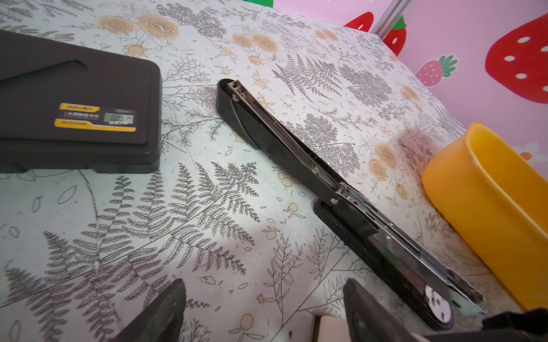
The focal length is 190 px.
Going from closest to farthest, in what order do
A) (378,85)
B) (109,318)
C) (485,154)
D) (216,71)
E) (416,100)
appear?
(109,318) < (216,71) < (485,154) < (378,85) < (416,100)

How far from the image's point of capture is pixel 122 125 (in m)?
0.122

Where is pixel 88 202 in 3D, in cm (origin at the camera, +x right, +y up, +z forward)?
(-11.1, -1.4, 11.9)

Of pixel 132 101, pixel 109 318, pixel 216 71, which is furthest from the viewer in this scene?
pixel 216 71

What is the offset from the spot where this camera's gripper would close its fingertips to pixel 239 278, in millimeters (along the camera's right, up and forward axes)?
(-17, -12, 36)

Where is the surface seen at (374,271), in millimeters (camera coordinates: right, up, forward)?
(98, -78, 172)

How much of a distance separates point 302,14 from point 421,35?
36.4 cm

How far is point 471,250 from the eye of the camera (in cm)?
24.2

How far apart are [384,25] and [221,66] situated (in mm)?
634

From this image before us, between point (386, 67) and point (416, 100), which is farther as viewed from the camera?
point (386, 67)

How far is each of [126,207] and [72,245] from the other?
0.100 ft

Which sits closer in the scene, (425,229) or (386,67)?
(425,229)

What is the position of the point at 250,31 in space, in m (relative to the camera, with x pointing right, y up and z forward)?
(-0.024, 0.213, 0.296)

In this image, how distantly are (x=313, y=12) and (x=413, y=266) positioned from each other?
53.9 centimetres

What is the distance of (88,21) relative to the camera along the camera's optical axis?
188 millimetres

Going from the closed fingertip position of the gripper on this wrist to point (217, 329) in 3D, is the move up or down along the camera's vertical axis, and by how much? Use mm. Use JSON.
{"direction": "down", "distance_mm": 32}

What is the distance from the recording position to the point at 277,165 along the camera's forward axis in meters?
0.189

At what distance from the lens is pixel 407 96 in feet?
1.383

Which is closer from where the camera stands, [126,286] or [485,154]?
[126,286]

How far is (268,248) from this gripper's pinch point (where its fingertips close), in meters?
0.053

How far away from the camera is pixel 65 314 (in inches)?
3.71

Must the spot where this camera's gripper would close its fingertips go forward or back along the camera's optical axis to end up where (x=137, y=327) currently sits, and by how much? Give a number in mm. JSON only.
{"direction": "back", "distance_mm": 30}

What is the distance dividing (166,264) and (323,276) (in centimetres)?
11.5

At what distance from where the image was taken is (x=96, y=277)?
0.105m

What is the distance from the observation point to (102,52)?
0.470 ft

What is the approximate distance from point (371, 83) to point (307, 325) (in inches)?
16.02

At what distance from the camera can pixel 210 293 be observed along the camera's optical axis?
120 millimetres
